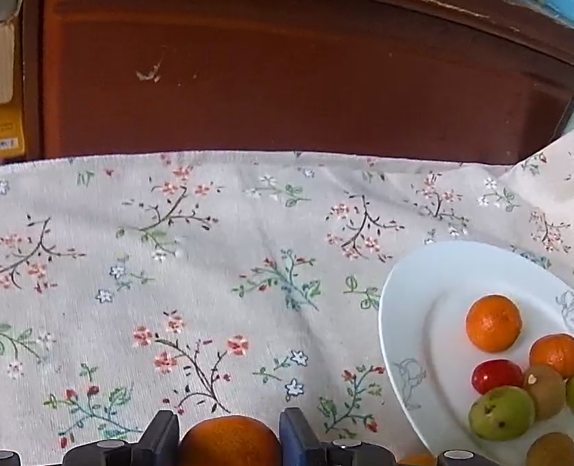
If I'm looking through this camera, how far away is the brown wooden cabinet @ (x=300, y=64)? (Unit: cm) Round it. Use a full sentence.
The distance from the camera to the brown wooden cabinet @ (x=300, y=64) is 32 cm.
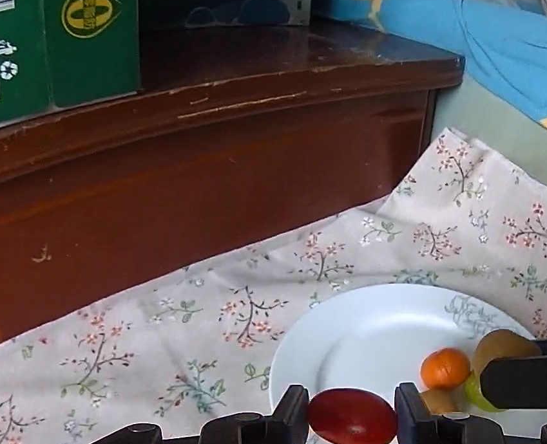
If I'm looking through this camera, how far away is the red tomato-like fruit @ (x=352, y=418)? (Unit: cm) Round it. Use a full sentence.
The distance from the camera to the red tomato-like fruit @ (x=352, y=418) is 13 cm.
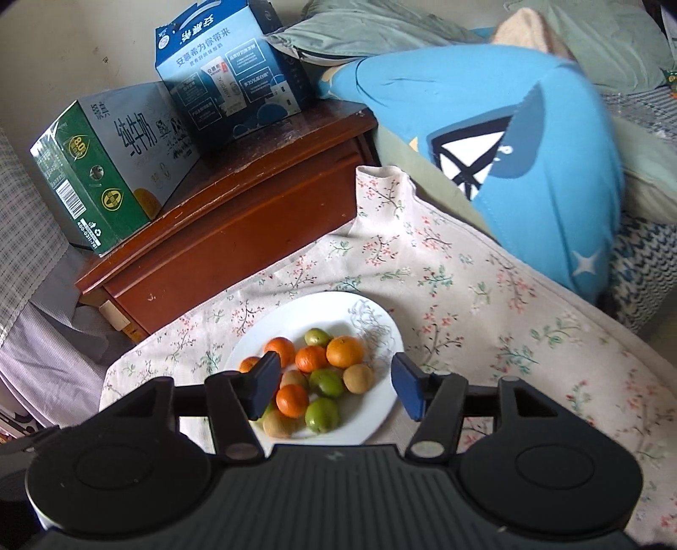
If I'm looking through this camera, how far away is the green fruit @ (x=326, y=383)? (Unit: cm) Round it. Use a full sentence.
The distance from the camera to the green fruit @ (x=326, y=383) is 27 cm.
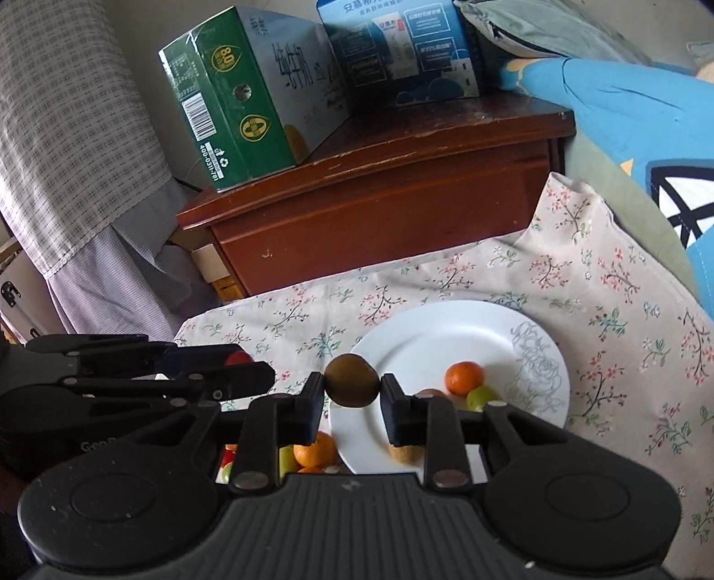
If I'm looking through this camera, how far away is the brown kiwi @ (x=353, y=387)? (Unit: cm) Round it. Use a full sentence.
The distance from the camera to the brown kiwi @ (x=353, y=387) is 14 cm.
